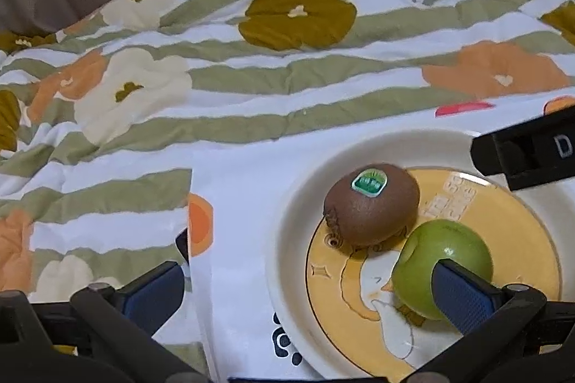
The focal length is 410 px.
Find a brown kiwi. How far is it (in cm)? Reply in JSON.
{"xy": [367, 207], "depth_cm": 22.9}
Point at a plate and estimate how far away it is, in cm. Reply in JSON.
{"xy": [336, 305], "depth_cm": 22.4}
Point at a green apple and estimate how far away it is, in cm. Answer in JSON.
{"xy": [440, 238], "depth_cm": 19.4}
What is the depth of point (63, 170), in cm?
64.3
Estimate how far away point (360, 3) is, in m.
0.809
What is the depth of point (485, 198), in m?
0.264
